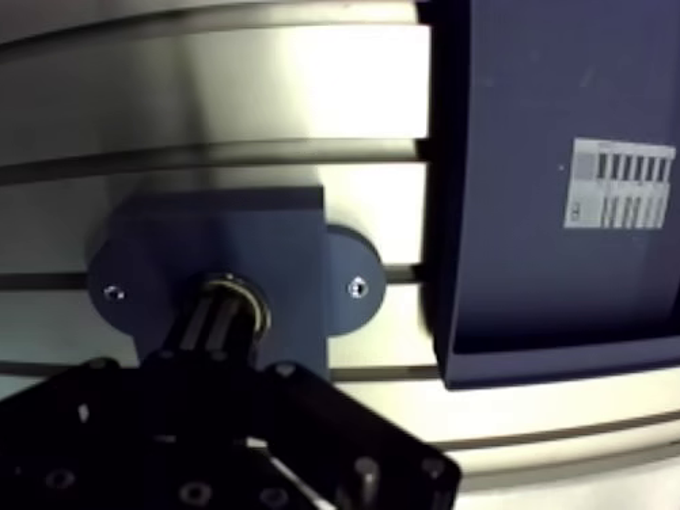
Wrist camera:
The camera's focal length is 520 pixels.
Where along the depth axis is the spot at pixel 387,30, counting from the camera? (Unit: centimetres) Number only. 16.5
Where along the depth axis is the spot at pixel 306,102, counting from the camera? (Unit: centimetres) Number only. 17.5
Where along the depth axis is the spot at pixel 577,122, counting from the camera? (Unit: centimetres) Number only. 17.4
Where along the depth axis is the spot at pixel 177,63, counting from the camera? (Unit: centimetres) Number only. 16.6
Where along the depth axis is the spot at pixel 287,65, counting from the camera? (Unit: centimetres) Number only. 16.9
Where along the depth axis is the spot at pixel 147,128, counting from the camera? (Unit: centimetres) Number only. 17.6
